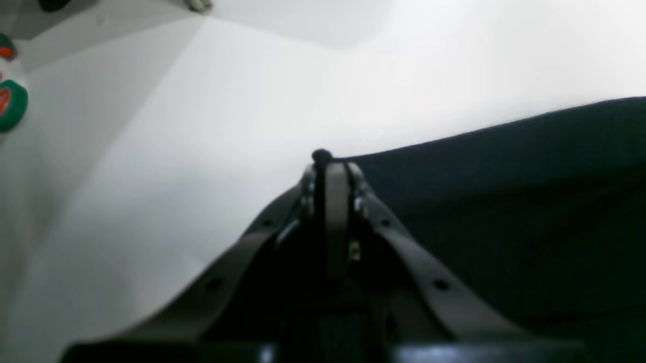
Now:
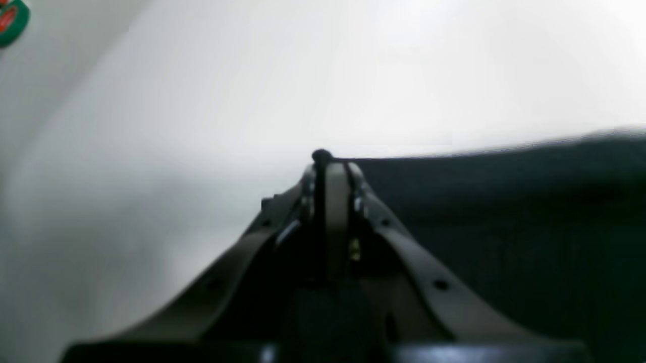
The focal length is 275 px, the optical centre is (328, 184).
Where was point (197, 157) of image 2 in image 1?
[201, 252]
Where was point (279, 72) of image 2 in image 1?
[283, 159]
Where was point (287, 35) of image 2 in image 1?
[290, 118]
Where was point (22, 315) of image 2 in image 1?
out of view
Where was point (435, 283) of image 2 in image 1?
on the gripper
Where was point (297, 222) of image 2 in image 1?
on the gripper
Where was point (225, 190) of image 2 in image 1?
hidden
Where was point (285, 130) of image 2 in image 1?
hidden
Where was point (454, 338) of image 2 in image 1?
on the gripper
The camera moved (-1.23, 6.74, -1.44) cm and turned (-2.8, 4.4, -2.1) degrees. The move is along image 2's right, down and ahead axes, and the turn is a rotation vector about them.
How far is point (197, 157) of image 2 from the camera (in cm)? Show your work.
Same point in image 1: (201, 252)
Lens distortion: small
Corrected for the turn = (201, 252) rotated by (2.8, -4.4, 2.1) degrees = (174, 235)
Parallax in y = 235 - 157 = 78 px
Pixels from centre = 235 - 184 = 51 px
Depth = (focal length * move down - pixels from centre * move ahead) / parallax = (275 * 6.74 - 51 * (-1.44)) / 78 = (1853.5 - (-73.44)) / 78 = 1926.94 / 78 = 24.7 cm
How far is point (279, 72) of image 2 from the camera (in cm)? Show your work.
Same point in image 1: (283, 159)
Lens distortion: small
Corrected for the turn = (283, 159) rotated by (2.8, -4.4, 2.1) degrees = (262, 143)
Parallax in y = 143 - 72 = 71 px
Pixels from centre = 143 - 184 = -41 px
Depth = (focal length * move down - pixels from centre * move ahead) / parallax = (275 * 6.74 - (-41) * (-1.44)) / 71 = (1853.5 - 59.04) / 71 = 1794.46 / 71 = 25.3 cm
